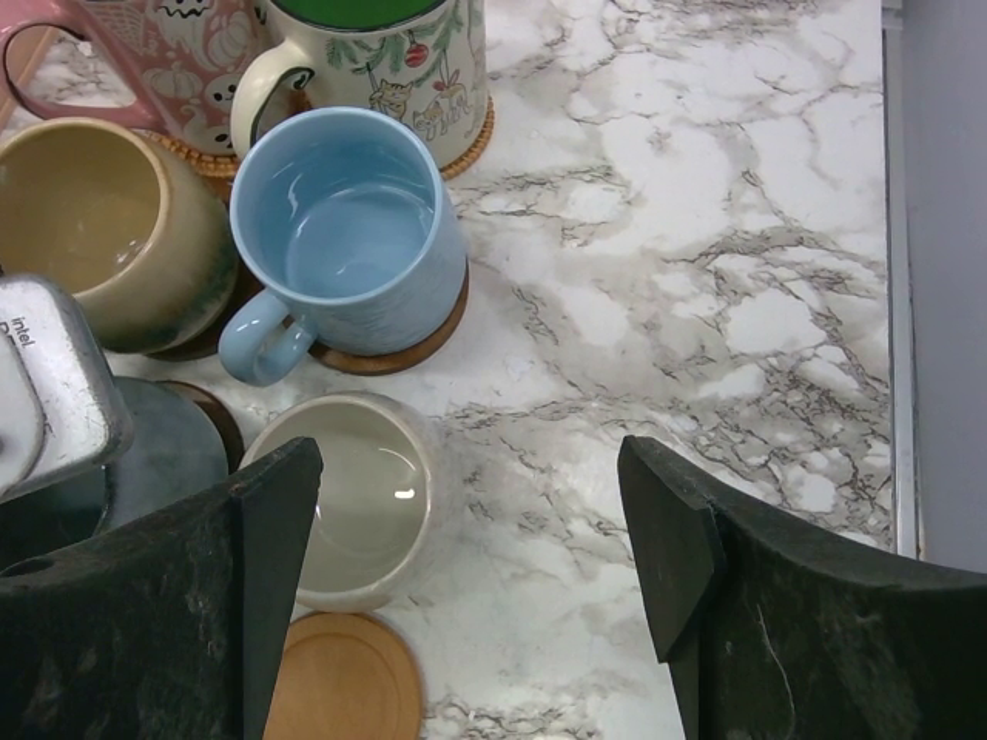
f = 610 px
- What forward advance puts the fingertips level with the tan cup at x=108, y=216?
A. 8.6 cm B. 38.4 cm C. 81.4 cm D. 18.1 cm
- D. 18.1 cm
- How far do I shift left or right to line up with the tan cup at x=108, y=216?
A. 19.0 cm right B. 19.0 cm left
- B. 19.0 cm left
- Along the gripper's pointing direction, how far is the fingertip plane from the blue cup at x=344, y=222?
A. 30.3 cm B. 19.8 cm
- B. 19.8 cm
